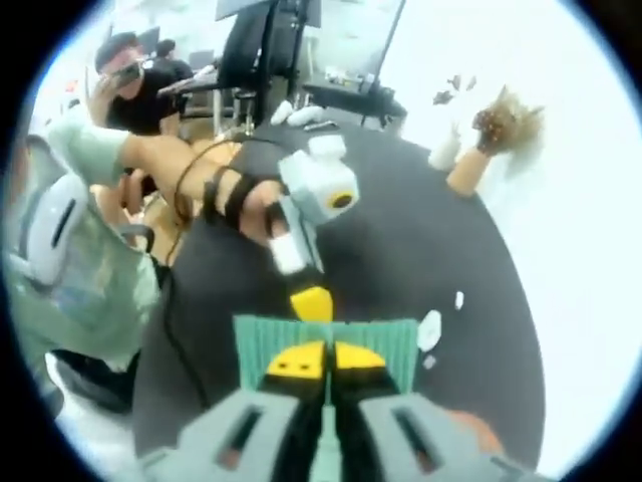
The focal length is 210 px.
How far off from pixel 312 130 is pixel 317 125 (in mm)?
26

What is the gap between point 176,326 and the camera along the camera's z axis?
17.2 cm

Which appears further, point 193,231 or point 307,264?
point 193,231

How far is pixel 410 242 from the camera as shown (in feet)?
1.080

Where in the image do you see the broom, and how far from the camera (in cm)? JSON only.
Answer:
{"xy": [331, 340], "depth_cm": 11.4}

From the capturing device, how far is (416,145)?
0.650 metres

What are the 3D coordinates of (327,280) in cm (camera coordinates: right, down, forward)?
(-0.3, 4.7, 25.4)

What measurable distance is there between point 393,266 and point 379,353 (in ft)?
0.639

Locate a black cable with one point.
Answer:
[183,359]

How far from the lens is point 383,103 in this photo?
1080 millimetres

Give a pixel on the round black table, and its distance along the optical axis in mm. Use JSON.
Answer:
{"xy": [401, 230], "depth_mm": 342}

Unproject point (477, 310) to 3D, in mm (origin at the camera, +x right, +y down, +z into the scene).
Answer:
(242, 113, 270)

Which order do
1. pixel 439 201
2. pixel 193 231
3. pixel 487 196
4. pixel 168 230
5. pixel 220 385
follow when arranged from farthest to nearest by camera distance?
pixel 168 230 > pixel 487 196 > pixel 439 201 > pixel 193 231 > pixel 220 385

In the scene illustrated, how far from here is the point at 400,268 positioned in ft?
0.951

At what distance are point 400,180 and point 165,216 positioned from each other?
152.1 centimetres

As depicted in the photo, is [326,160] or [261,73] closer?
[326,160]

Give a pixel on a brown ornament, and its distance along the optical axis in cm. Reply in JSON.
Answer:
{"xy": [492, 127], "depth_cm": 32.5}

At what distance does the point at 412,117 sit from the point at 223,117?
7.754 feet

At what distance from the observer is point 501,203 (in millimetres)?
451

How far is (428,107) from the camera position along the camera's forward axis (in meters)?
0.844

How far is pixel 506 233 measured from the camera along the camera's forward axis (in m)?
0.426
